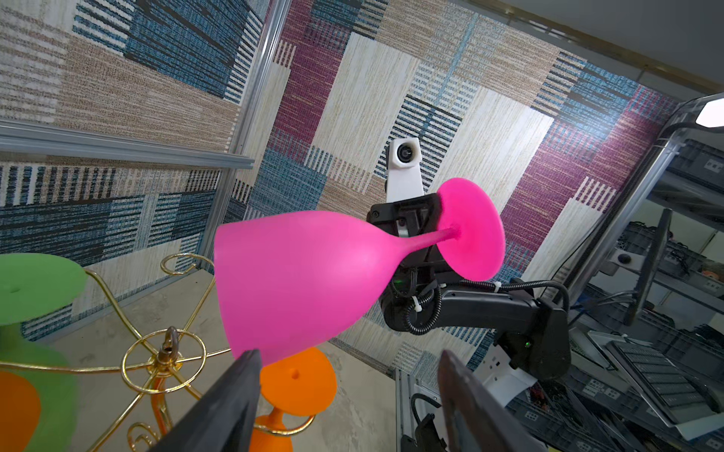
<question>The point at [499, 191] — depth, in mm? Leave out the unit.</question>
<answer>683</answer>
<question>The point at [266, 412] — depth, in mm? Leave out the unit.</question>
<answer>522</answer>
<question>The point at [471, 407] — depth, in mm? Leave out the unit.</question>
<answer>73</answer>
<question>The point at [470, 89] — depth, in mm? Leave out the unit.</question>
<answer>651</answer>
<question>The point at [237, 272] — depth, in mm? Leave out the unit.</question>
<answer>123</answer>
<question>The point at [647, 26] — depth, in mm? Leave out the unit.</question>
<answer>1719</answer>
